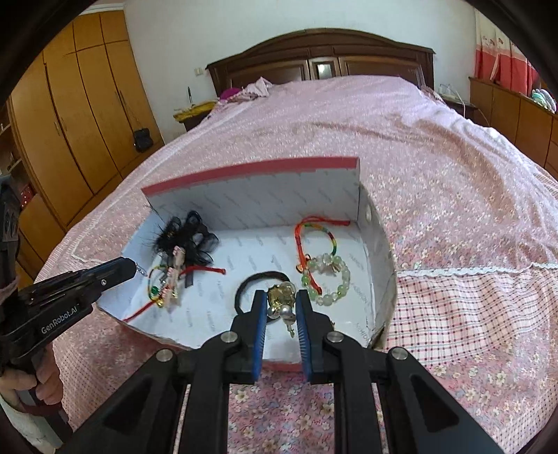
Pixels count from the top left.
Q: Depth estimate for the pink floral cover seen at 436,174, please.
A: 26.5 centimeters.
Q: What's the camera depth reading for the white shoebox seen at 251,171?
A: 20.5 centimeters.
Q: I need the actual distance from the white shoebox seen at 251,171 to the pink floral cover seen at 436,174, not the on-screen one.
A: 28.9 centimeters.
